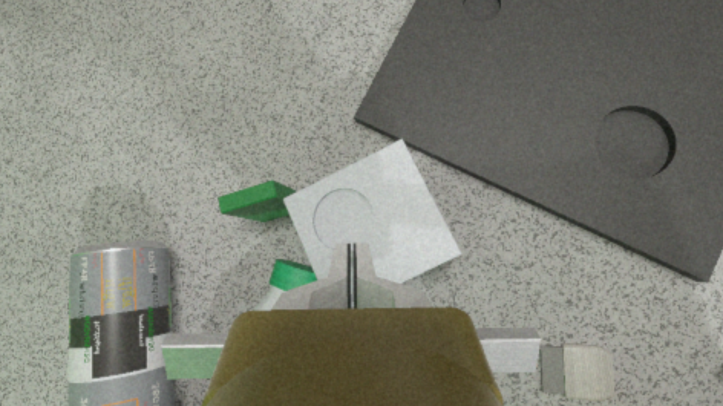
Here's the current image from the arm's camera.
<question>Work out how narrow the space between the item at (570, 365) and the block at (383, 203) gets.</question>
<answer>65 millimeters</answer>
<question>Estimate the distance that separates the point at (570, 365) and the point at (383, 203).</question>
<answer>137 millimeters</answer>
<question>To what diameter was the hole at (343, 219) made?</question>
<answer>29 millimeters</answer>
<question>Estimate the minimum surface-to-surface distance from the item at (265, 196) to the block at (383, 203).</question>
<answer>8 millimeters</answer>
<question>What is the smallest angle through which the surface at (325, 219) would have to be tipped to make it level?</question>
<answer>0°</answer>
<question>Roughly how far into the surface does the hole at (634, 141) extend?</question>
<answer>9 millimeters</answer>
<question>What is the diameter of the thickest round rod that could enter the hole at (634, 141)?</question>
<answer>42 millimeters</answer>
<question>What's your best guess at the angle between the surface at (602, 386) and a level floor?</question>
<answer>4°</answer>
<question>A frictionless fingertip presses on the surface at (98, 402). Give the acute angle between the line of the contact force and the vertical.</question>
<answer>11°</answer>
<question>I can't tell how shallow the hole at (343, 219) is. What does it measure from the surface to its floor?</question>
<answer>4 millimeters</answer>
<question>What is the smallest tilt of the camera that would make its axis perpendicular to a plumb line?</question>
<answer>78°</answer>
